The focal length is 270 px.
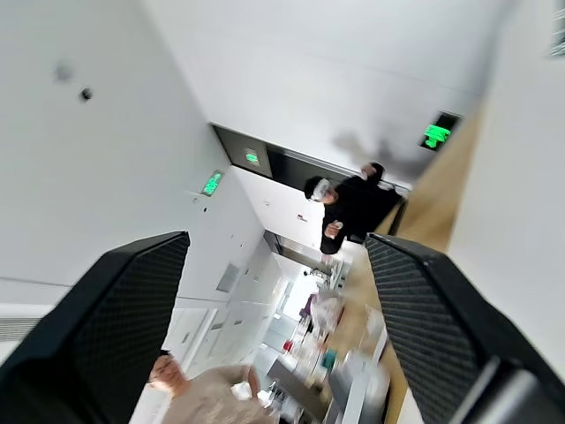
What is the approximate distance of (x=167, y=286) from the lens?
0.269 feet

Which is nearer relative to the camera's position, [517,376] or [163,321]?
[517,376]

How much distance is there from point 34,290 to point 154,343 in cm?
185.4

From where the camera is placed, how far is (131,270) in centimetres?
6.6

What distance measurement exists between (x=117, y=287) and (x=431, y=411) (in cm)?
7.8

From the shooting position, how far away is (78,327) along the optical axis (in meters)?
0.05

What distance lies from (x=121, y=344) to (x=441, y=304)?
73 millimetres

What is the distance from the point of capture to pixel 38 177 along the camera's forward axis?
1310 millimetres

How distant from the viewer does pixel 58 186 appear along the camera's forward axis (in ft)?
4.61

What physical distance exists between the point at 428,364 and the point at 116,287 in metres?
0.07

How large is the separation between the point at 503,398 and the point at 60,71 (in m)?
1.85

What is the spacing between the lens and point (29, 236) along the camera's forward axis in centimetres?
133.4

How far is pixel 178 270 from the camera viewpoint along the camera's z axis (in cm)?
9.1

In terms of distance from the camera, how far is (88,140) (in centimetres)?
149.4

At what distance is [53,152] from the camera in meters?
1.35

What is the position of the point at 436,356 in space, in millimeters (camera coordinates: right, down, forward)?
(34, 29, 61)

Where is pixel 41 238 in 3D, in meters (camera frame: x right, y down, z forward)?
(-1.269, 0.064, 1.386)

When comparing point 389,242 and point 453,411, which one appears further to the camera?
point 389,242

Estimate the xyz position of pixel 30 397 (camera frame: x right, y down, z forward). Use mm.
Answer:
(-41, 28, 42)
